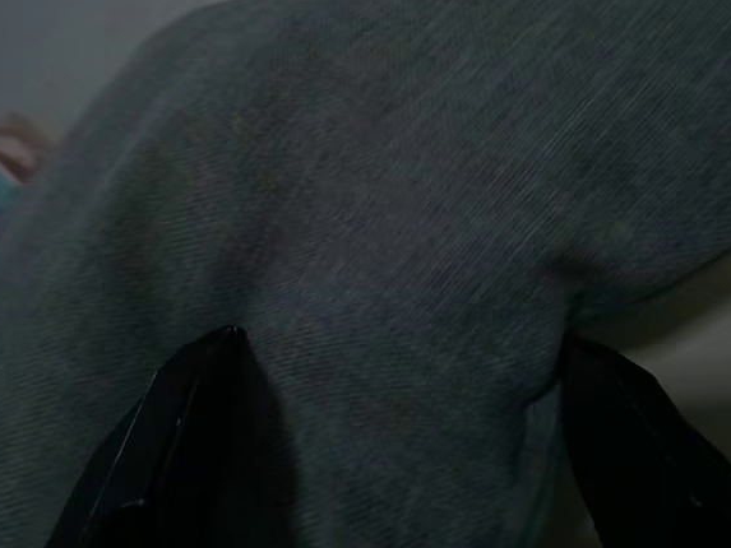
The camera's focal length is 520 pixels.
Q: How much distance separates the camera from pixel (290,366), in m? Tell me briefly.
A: Pixel (290,366) appears at a camera distance of 0.099 metres.
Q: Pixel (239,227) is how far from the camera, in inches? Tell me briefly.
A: The depth of pixel (239,227) is 4.2 inches.
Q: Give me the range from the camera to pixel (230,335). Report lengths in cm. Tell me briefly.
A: The distance between the lens and pixel (230,335) is 10.1 centimetres.
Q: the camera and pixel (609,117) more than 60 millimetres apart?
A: Yes.
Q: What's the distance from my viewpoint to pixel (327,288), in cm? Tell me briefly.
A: Pixel (327,288) appears at a camera distance of 9.9 centimetres.
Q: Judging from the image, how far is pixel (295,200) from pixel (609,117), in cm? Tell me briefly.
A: Straight-line distance, pixel (295,200) to pixel (609,117): 6.0 centimetres.
